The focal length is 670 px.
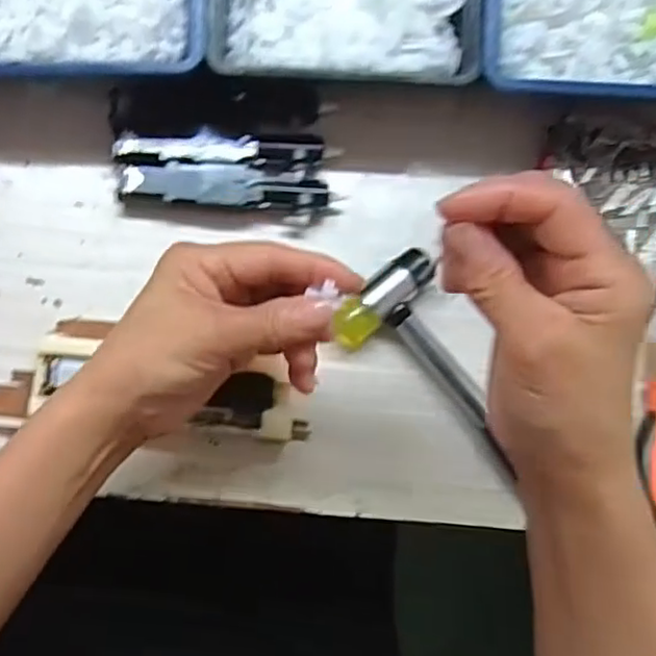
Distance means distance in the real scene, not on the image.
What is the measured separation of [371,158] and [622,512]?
0.25m

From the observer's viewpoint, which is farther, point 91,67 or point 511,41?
point 511,41

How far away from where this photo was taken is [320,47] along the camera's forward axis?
1.197 feet

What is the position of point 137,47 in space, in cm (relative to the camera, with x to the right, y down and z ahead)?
(-10.0, -14.6, 34.1)

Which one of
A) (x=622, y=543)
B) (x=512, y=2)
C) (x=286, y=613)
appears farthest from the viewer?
(x=286, y=613)

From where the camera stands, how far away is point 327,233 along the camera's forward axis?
16.03 inches

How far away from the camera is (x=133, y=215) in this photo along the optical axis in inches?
15.07

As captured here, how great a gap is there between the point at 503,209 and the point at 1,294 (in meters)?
0.27

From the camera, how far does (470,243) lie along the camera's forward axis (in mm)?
255

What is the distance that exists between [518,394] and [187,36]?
242 mm

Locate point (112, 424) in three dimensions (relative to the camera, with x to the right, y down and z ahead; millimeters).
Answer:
(-90, 41, 268)

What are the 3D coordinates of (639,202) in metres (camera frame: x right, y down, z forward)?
(0.177, -0.072, 0.429)

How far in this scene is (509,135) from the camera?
422mm

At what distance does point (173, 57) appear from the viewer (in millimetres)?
346

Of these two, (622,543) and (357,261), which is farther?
(357,261)

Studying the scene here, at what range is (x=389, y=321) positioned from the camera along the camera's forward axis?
38.1 cm

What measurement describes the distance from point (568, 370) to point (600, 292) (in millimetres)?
28

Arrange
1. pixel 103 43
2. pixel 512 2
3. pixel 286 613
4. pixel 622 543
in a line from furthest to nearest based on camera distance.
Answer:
pixel 286 613, pixel 512 2, pixel 103 43, pixel 622 543

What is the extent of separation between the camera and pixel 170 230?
1.265 ft

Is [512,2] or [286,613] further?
[286,613]

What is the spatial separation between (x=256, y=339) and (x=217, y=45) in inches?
6.84

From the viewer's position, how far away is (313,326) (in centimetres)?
27.7

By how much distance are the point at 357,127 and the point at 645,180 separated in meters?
0.17
